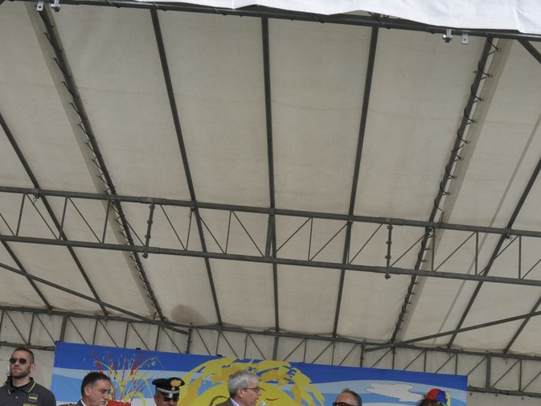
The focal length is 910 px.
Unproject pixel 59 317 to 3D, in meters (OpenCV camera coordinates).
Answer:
(-3.25, 1.79, 14.29)

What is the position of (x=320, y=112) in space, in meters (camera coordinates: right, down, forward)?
(0.45, -0.81, 8.28)

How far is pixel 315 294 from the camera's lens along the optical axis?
40.7 ft

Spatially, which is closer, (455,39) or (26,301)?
(455,39)

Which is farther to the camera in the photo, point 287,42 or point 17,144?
point 17,144

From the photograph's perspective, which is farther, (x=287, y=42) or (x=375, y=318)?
(x=375, y=318)

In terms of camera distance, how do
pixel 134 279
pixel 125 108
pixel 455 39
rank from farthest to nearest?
pixel 134 279, pixel 125 108, pixel 455 39

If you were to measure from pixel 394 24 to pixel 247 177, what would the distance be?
3.89 meters

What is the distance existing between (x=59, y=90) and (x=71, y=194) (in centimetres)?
205

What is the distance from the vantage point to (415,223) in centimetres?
989

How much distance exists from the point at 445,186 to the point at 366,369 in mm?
2392

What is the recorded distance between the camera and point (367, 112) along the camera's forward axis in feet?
26.8

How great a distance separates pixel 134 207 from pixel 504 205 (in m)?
4.12

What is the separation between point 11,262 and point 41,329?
1.97 m

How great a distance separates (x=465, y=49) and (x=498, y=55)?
0.89 feet

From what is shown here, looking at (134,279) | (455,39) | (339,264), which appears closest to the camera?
(455,39)

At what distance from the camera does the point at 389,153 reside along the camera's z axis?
347 inches

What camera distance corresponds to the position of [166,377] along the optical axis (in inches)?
380

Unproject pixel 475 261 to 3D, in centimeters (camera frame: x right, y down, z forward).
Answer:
(223, 63, 976)

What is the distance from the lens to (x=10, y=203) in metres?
11.0

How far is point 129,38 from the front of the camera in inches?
305

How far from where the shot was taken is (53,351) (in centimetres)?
1430

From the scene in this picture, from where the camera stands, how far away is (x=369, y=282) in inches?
460
